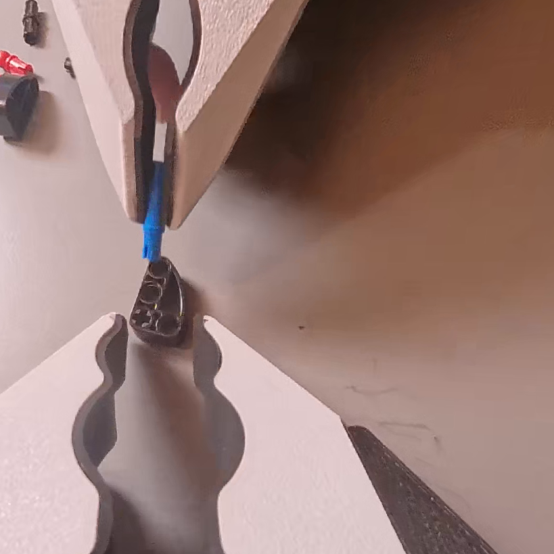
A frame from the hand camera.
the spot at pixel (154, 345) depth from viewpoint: 152 mm
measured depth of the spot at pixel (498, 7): 214 mm
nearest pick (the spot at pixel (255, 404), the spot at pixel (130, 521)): The spot at pixel (255, 404)
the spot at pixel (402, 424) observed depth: 148 mm
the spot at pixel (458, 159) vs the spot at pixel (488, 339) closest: The spot at pixel (488, 339)
